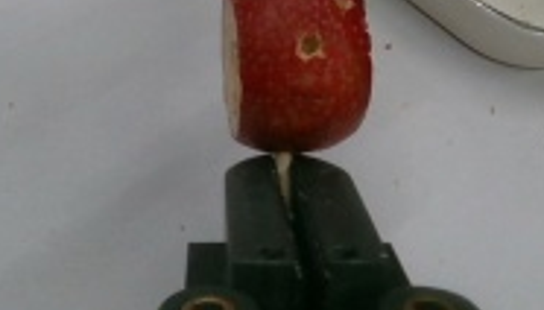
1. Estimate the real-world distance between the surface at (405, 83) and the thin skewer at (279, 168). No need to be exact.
86 mm
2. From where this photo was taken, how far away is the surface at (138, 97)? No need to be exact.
153 mm
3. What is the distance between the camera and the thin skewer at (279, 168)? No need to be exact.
93 mm
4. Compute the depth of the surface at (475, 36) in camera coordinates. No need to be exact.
171 mm
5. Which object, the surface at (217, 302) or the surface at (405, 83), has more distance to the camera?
the surface at (405, 83)
